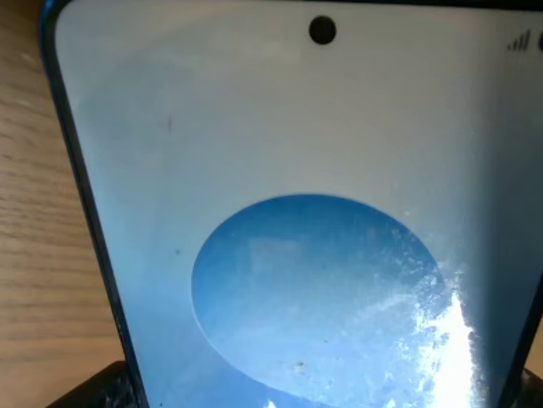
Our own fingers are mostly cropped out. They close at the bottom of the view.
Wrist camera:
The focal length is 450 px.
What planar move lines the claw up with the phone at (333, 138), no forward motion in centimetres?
0.2 right; 5.6 up

